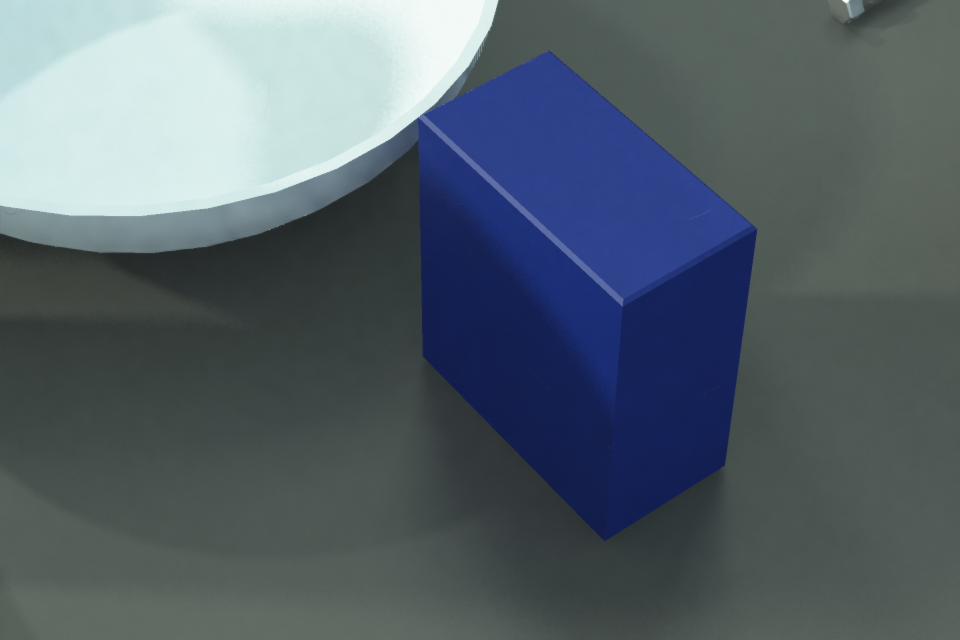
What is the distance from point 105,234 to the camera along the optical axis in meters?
0.48

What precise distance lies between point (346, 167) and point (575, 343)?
0.07 metres

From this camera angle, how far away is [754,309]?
51.5 cm

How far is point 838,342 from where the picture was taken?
1.667 feet

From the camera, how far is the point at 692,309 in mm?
434

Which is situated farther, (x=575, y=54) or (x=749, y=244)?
(x=575, y=54)

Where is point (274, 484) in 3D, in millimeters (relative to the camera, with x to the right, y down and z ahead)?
(-43, 34, 481)

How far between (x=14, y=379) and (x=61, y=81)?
91 millimetres

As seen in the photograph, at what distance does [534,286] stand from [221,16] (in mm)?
166

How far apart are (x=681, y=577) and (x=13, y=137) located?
195 millimetres

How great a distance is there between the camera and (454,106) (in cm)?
45.1

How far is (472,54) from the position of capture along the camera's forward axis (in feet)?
1.66

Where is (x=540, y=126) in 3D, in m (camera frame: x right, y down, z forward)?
(0.012, -0.038, 0.448)

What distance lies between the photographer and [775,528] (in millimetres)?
474

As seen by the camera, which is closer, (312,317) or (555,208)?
(555,208)

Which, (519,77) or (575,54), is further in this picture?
(575,54)

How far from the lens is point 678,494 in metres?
0.48
